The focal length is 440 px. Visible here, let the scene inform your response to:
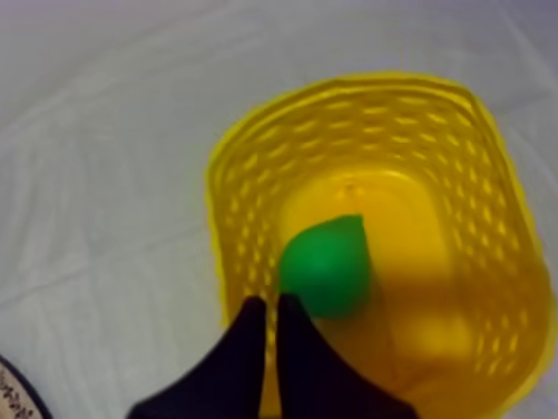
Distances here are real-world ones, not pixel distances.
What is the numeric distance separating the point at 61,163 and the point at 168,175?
0.133 m

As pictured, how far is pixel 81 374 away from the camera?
13.07 inches

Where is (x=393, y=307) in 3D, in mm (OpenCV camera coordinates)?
(85, 73, 310)

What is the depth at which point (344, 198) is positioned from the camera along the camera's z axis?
0.346 meters

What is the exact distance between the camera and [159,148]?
1.295ft

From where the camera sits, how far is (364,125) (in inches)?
12.23

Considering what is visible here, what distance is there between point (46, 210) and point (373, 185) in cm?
31.9

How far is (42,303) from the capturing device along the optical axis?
36.2 centimetres

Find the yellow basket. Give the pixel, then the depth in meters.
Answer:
[235, 178], 0.284 meters

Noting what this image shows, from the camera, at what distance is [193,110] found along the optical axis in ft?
1.321

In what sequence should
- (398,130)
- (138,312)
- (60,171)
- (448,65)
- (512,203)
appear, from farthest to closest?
(60,171)
(448,65)
(138,312)
(398,130)
(512,203)

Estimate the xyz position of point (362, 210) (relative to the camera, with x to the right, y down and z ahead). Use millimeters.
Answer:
(66, 0, 341)

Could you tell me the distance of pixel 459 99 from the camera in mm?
258

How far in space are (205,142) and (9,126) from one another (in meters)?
0.273

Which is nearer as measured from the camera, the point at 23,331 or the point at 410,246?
the point at 410,246

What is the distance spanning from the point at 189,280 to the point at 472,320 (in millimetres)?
223

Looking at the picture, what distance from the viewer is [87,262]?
1.207 feet

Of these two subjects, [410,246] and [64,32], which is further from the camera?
[64,32]
